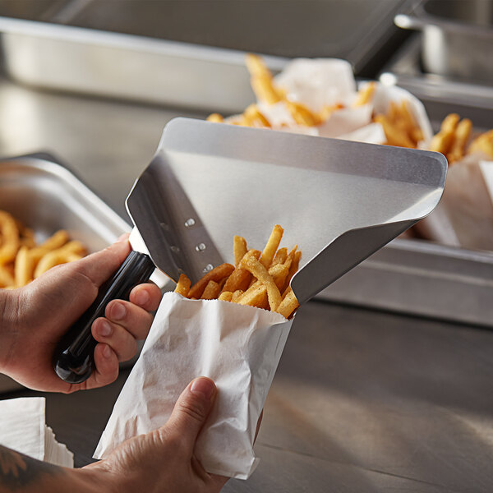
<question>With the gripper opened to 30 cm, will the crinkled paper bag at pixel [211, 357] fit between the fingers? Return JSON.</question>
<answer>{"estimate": true}</answer>
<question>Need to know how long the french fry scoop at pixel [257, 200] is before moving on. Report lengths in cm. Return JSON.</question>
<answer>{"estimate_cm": 34.9}</answer>
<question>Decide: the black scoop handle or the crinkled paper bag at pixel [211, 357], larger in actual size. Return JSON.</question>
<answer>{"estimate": "crinkled paper bag"}</answer>
